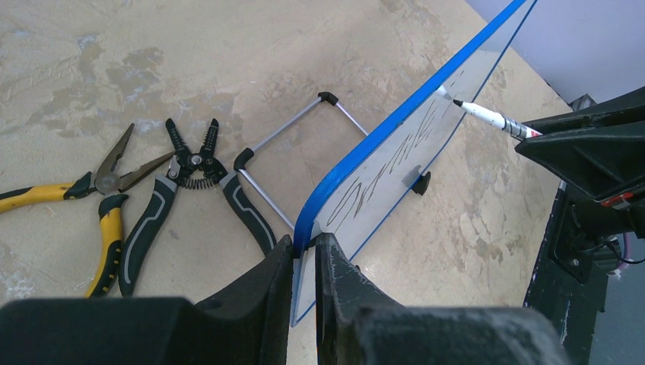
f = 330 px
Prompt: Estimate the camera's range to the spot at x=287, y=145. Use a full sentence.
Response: Looking through the camera, the spot at x=287, y=145 is about 35.6 cm away.

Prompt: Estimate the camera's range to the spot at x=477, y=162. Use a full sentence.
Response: Looking through the camera, the spot at x=477, y=162 is about 46.7 cm away.

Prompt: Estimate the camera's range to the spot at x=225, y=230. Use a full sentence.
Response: Looking through the camera, the spot at x=225, y=230 is about 30.2 cm away.

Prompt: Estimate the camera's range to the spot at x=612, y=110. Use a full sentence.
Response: Looking through the camera, the spot at x=612, y=110 is about 23.2 cm away.

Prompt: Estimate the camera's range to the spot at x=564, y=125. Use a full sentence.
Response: Looking through the camera, the spot at x=564, y=125 is about 24.7 cm away.

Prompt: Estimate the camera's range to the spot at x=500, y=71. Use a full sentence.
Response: Looking through the camera, the spot at x=500, y=71 is about 56.7 cm away.

